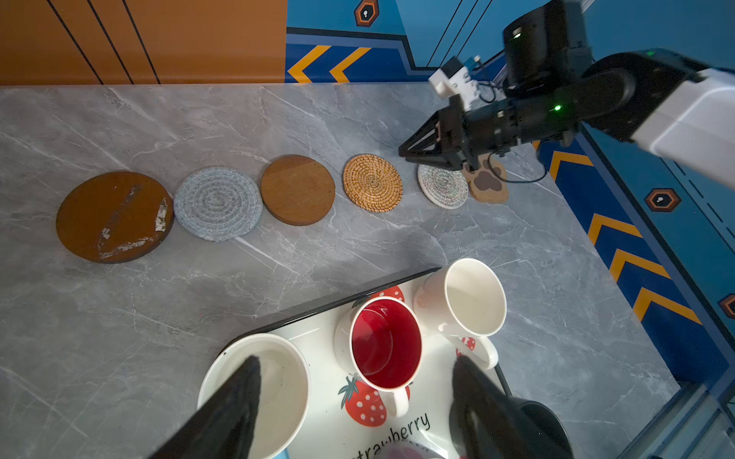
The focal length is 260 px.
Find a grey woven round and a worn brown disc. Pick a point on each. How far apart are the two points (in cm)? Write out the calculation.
Grey woven round: pixel (218, 203), depth: about 34.9 cm
Worn brown disc: pixel (116, 214), depth: about 30.5 cm
Offset in the image plane: about 9.8 cm
Depth offset = 34.9 - 30.5 = 4.4 cm
Straight-line distance = sqrt(offset in the image plane^2 + depth offset^2) = sqrt(9.8^2 + 4.4^2) = 10.7 cm
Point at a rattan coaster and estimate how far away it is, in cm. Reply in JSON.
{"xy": [371, 179], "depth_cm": 43.9}
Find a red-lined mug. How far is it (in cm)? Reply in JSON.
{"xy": [379, 346], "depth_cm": 33.7}
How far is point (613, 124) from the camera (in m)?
0.237
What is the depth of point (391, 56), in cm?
53.5
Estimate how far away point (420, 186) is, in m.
0.470
